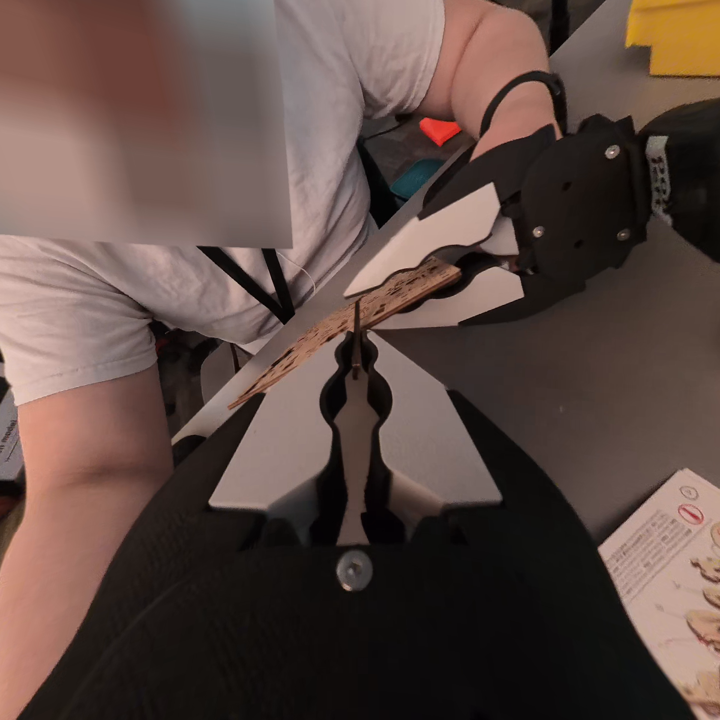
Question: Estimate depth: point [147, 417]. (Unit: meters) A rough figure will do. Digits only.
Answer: 0.27

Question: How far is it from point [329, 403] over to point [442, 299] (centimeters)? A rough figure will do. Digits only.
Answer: 12

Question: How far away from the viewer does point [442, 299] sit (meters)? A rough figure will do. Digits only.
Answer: 0.19

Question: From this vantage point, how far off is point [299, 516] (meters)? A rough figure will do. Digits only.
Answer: 0.07

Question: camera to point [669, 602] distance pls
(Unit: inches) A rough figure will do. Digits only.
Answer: 5

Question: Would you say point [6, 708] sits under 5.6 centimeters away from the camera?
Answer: No

